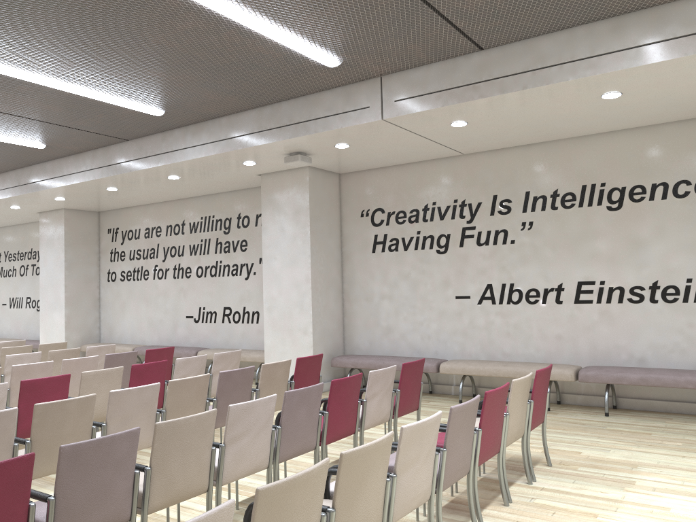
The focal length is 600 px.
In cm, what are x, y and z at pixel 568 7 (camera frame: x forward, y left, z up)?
(529, -194, 223)

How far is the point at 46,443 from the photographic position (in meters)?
4.05

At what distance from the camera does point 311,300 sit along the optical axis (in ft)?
30.5

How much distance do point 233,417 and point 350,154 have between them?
5.49 meters

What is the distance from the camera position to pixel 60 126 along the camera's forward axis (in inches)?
336

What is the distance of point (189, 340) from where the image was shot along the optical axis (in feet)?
39.5

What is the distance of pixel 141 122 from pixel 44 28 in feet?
10.1

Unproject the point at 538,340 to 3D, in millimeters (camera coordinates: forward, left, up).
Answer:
(8182, -2588, -1067)

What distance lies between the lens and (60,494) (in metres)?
2.86

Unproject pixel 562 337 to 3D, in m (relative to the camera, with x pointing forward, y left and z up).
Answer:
(8.00, -2.85, -1.01)

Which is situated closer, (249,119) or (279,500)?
(279,500)

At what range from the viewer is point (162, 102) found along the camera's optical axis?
7624mm

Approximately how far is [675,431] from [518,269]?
9.29ft

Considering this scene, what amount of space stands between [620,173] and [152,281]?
30.4 ft

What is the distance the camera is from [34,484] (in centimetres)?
513

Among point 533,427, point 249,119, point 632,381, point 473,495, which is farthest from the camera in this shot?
point 249,119

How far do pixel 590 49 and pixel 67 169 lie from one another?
28.0 feet

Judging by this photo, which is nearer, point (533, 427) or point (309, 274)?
point (533, 427)

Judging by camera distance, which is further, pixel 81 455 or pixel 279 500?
pixel 81 455

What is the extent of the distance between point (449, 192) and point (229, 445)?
6.06m

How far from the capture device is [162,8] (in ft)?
16.7

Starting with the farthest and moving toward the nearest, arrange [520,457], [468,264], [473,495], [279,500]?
[468,264] → [520,457] → [473,495] → [279,500]

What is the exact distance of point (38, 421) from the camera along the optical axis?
3993mm
